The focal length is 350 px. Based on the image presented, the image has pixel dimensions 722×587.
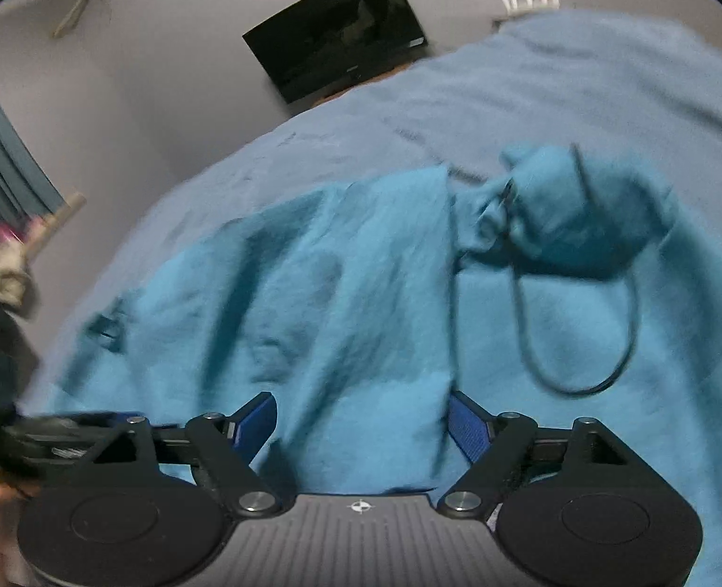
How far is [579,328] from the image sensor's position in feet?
0.501

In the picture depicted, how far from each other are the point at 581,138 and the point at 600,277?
172 mm

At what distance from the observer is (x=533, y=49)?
462 mm

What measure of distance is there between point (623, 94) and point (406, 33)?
1.258 meters

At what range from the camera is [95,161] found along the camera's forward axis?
153.5 cm

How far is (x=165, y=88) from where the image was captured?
156.2 cm

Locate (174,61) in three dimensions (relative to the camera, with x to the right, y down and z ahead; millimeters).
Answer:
(-1048, -1337, 1441)

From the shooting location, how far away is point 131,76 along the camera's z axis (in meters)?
1.487

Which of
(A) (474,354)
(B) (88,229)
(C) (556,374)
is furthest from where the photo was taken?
(B) (88,229)

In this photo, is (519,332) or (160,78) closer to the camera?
(519,332)

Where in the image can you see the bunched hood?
(588, 213)

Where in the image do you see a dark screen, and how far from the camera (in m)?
[339, 39], 1.214 m

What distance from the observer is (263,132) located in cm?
174.8

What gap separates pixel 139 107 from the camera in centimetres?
164.7

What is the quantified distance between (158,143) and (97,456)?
7.900 ft

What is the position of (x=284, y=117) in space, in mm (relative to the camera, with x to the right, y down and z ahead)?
(-407, -950, 1680)

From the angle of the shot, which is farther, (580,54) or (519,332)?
(580,54)

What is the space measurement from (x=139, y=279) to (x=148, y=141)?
1.908 meters

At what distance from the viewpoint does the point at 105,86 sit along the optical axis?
1.519m
